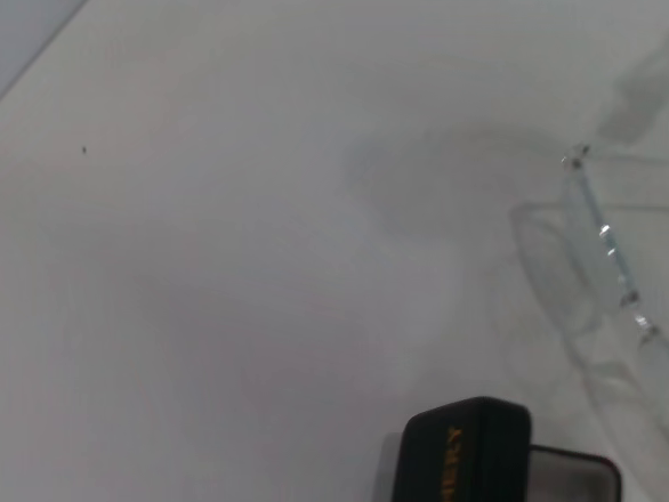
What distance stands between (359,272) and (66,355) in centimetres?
14.7

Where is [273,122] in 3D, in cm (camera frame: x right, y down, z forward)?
(-3.3, -7.0, 37.9)

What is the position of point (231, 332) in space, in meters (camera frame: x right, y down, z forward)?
(-0.048, 0.038, 0.327)

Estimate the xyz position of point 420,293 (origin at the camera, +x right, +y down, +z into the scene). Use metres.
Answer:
(0.040, 0.020, 0.321)

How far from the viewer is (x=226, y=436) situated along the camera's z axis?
30.4 centimetres

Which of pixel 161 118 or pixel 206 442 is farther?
pixel 161 118

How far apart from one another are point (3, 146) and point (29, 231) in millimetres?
65

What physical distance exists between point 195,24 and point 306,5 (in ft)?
0.222

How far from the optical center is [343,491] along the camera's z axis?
0.949 feet

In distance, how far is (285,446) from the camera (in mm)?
298

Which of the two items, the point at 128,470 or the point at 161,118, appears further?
the point at 161,118

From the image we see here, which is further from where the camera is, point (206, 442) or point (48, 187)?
point (48, 187)

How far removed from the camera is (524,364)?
301 mm

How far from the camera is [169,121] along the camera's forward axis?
391mm

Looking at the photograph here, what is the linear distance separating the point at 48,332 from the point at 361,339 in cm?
15.7

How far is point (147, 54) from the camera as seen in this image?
416mm

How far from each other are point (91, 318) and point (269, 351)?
3.72 inches

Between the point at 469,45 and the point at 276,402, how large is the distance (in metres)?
0.217

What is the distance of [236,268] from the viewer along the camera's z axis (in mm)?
341

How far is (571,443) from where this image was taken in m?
0.284

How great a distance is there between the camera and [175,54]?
412 mm
